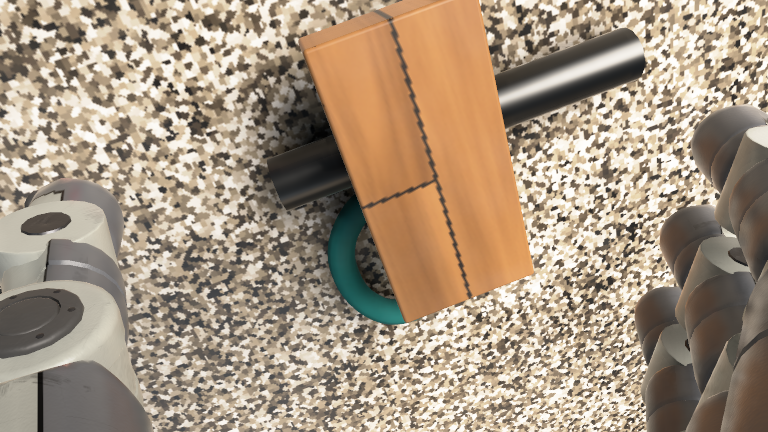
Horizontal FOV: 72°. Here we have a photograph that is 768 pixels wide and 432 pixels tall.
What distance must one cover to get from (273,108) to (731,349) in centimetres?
25.6

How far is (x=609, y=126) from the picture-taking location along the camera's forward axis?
0.354m

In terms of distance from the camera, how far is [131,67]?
278 mm

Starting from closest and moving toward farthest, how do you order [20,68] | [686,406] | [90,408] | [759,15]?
[90,408] < [686,406] < [20,68] < [759,15]

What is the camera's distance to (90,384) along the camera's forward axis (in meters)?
0.086

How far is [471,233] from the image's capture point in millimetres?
282

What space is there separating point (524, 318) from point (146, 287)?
27.5 centimetres

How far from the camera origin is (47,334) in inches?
3.58

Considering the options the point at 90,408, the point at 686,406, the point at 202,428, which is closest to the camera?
the point at 90,408

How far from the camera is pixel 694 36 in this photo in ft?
1.106

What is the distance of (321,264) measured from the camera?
35.6 centimetres

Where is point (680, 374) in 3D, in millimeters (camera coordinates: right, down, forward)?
(77, 41, 138)

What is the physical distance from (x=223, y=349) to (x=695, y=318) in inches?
12.48

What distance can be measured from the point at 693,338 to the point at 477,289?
0.182 m

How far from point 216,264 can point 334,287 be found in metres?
0.080

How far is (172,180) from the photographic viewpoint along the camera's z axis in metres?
0.310

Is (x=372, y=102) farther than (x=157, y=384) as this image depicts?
No

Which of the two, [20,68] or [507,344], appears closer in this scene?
[20,68]

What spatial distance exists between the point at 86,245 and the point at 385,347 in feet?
0.982

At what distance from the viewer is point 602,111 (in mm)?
348

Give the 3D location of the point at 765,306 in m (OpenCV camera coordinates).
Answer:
(0.052, 0.012, 0.073)

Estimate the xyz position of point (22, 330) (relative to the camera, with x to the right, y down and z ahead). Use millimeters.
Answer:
(-62, 20, 91)

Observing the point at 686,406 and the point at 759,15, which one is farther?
the point at 759,15
